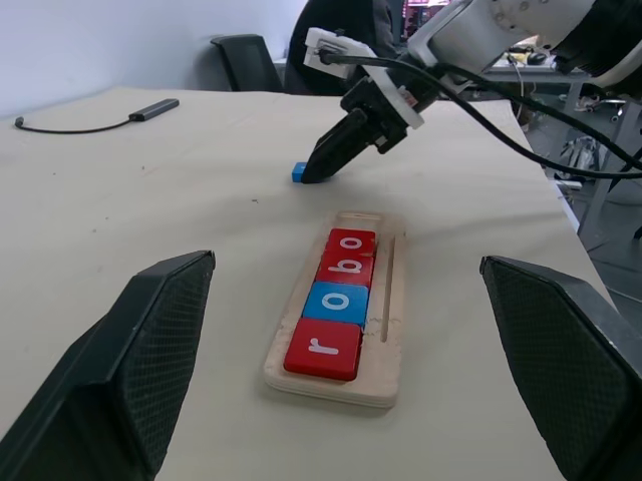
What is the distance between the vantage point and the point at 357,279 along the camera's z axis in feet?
0.798

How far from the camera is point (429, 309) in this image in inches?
9.48

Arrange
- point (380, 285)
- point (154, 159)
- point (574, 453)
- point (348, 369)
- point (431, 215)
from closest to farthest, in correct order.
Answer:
point (574, 453) < point (348, 369) < point (380, 285) < point (431, 215) < point (154, 159)

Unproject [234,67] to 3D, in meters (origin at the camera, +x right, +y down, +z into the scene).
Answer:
(-0.245, -0.496, 1.112)

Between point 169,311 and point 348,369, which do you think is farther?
point 348,369

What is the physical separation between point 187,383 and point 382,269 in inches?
7.55

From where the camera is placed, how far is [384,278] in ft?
0.829

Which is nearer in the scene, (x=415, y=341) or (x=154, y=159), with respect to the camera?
(x=415, y=341)

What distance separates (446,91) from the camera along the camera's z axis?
0.310 m

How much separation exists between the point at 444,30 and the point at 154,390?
1.037 ft

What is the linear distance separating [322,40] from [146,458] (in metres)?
0.311

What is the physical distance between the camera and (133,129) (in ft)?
1.992

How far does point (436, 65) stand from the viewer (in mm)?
305

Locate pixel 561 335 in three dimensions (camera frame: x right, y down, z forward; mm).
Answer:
(43, 17, 71)

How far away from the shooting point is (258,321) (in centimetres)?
23.9

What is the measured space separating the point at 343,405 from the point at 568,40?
0.294 metres

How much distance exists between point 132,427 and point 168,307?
2.1cm

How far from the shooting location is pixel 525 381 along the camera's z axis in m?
0.082

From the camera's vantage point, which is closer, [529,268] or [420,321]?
[529,268]

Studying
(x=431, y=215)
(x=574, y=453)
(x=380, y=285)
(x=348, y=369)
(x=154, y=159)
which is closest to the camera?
(x=574, y=453)

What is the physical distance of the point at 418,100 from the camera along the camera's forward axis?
318 millimetres

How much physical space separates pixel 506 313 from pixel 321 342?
0.120m

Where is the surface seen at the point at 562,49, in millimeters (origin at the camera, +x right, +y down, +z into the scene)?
(178, -143, 288)
